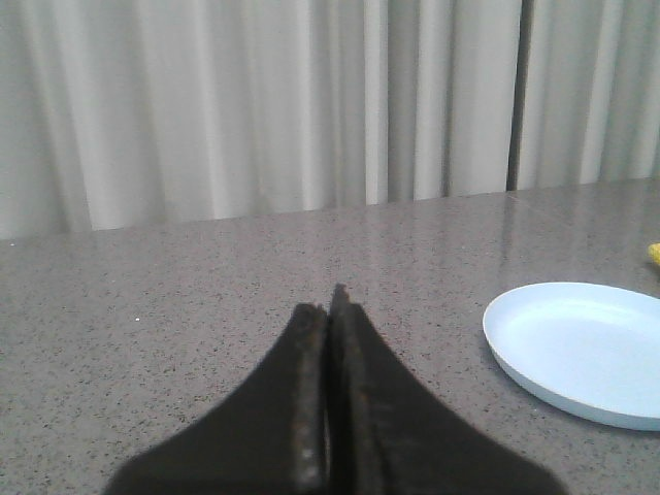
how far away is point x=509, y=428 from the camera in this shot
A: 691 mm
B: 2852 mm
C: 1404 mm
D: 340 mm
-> D
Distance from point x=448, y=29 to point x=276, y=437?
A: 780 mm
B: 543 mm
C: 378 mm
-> A
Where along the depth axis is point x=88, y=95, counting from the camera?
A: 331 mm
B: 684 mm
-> B
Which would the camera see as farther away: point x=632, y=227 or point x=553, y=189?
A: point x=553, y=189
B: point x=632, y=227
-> A
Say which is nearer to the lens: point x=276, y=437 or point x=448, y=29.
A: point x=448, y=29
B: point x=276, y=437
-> B
